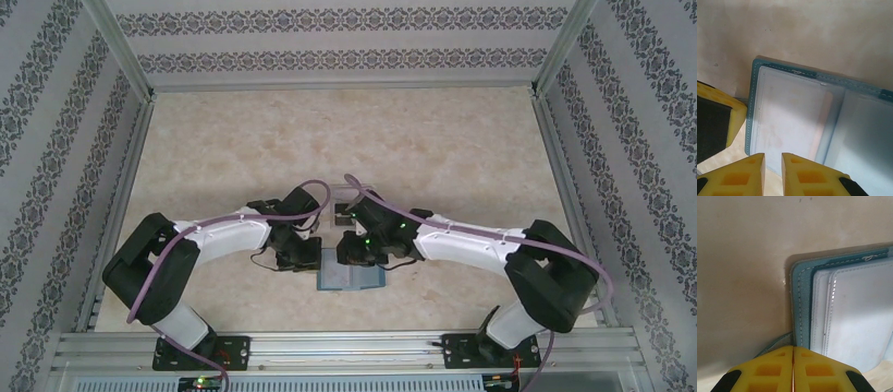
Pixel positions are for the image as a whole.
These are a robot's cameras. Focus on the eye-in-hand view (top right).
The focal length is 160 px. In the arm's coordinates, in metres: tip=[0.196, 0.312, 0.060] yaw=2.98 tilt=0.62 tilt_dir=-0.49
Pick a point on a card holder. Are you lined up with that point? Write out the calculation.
Card holder: at (797, 114)
Going straight down, the gripper lands at: (802, 133)
Offset right in the picture ≈ -0.005 m
Offset up in the picture ≈ 0.014 m
Picture right, in the arm's axes = (cos(yaw), sin(yaw)) = (cos(2.98), sin(2.98)) = (-0.987, 0.161)
Picture up, in the arm's axes = (-sin(yaw), cos(yaw)) = (-0.161, -0.987)
Move = offset right · picture right + offset up · picture up = -0.005 · (-0.987, 0.161) + 0.014 · (-0.161, -0.987) = (0.003, -0.015) m
New position = tip + move = (0.196, 0.312) + (0.003, -0.015) = (0.199, 0.297) m
Length of the move = √(0.003² + (-0.015)²) = 0.015 m
Lined up (within 0.02 m)? 0.015 < 0.02, so yes
